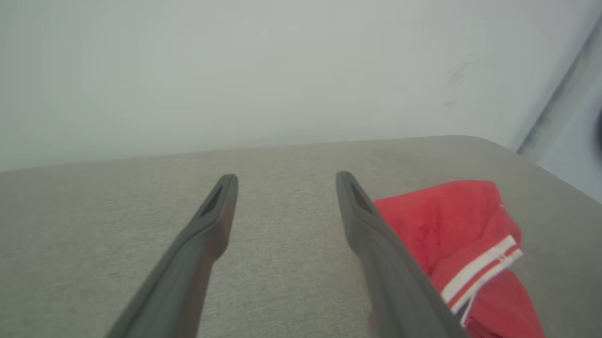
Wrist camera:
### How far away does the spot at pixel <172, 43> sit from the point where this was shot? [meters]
0.470 m

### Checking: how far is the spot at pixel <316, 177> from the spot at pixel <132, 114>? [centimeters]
42.4 cm

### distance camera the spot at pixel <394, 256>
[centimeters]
6.8 cm

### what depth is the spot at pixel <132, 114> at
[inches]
20.3 in

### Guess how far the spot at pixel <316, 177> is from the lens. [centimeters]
38.6 cm

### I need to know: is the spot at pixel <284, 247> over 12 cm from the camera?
yep

